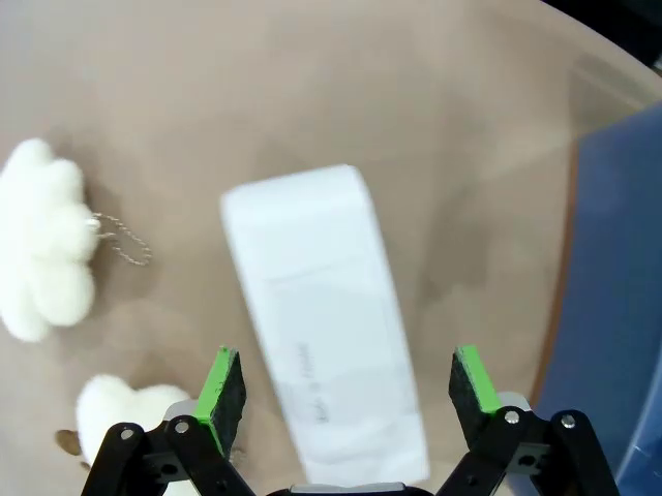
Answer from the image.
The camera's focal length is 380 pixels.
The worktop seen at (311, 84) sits 18.6 centimeters from the camera.
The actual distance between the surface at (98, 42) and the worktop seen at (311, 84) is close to 13.7 centimeters.
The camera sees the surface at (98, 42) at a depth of 17.1 centimeters.
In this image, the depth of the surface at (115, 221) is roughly 17.8 centimeters.
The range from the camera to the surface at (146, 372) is 18.3 centimeters.
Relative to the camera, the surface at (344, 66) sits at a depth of 18.7 centimeters.
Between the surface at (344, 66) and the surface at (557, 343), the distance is 20.4 centimeters.
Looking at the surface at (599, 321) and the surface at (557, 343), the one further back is the surface at (557, 343).
